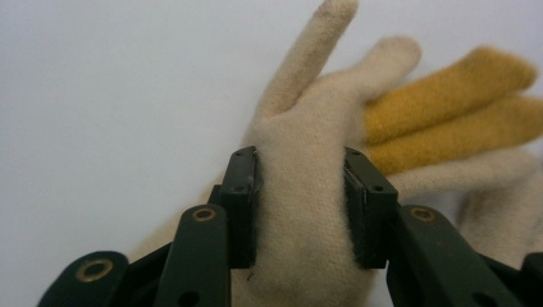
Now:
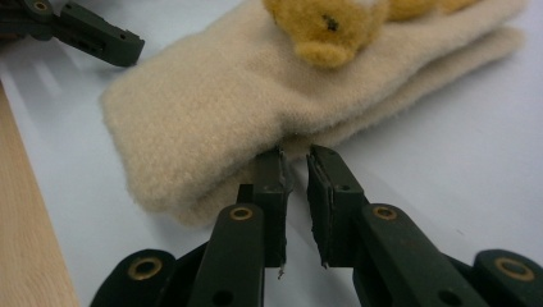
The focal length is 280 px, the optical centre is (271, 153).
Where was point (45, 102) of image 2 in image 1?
out of view
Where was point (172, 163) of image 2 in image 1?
moved
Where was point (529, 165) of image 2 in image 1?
out of view
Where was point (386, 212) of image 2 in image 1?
on the gripper
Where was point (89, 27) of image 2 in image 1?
moved
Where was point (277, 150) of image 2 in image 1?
on the gripper
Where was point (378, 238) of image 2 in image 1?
on the gripper
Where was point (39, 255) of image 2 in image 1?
out of view
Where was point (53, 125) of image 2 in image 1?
out of view
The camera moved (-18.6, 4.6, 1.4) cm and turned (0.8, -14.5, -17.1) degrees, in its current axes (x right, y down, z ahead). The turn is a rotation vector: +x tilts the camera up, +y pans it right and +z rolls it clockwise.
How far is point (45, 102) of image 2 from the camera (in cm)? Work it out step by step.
Match in image 1: out of view, so can't triangulate
Depth by eye: about 17.0 cm
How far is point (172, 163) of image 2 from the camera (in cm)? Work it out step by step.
Match in image 1: it moved, so can't triangulate
Depth by eye: about 8.4 cm
